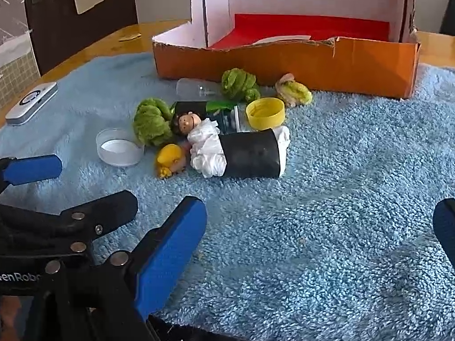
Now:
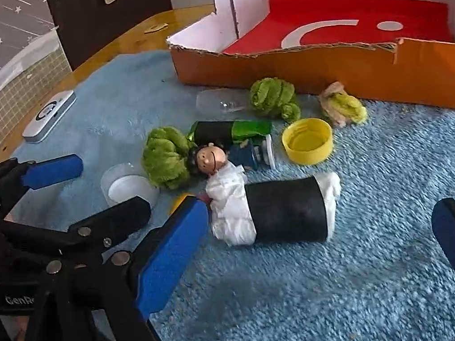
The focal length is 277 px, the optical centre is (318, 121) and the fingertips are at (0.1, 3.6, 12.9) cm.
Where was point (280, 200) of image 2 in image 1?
[244, 146]
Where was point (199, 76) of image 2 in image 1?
[178, 69]
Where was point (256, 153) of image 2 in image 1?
[225, 121]
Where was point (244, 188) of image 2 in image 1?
[217, 136]
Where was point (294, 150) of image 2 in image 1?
[255, 117]
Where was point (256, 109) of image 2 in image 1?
[225, 93]
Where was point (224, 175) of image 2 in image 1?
[203, 127]
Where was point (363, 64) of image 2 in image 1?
[310, 59]
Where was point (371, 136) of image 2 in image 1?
[315, 112]
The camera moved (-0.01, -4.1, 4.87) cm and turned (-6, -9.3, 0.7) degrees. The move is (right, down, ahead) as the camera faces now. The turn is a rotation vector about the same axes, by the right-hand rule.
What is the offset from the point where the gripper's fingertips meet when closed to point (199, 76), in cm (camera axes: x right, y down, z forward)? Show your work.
Match in image 1: (178, 69)
Lens distortion: large, but it has little effect on this depth
Without the rotation = (178, 69) rotated by (6, 9.3, -0.7) degrees = (227, 44)
Disparity in y = 44 − 76 = -32 px
Pixels from centre = 44 − 121 = -77 px
Depth = (focal length × move down − pixels from centre × move ahead) ÷ disparity = (277 × (-4.1) − (-77) × 4.87) ÷ (-32) = (-1135.7 − (-374.99)) ÷ (-32) = -760.71 ÷ (-32) = 23.8 cm
Right of the camera ≈ -11.0 cm
Down from the camera ≈ -4.2 cm
From the fingertips = (right, down, depth) − fingertips = (-11.0, -4.2, 23.8) − (0.1, 3.6, 12.9) = (-11.1, -7.8, 10.9) cm
Between the fingers? no
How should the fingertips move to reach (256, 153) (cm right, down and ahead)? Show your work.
Match in image 1: (225, 121)
Lens distortion: small
Without the rotation = (225, 121) rotated by (6, 9.3, -0.7) degrees = (272, 93)
Disparity in y = 93 − 153 = -60 px
Pixels from centre = 93 − 121 = -28 px
Depth = (focal length × move down − pixels from centre × move ahead) ÷ disparity = (277 × (-4.1) − (-28) × 4.87) ÷ (-60) = (-1135.7 − (-136.36)) ÷ (-60) = -999.34 ÷ (-60) = 16.7 cm
Right of the camera = (x − centre x) × depth ÷ focal length = (256 − 318) × 16.7 ÷ 277 = -3.7 cm
Down from the camera = (y − centre y) × depth ÷ focal length = (153 − 121) × 16.7 ÷ 277 = 1.9 cm
From the fingertips = (right, down, depth) − fingertips = (-3.7, 1.9, 16.7) − (0.1, 3.6, 12.9) = (-3.8, -1.7, 3.8) cm
Between the fingers? no
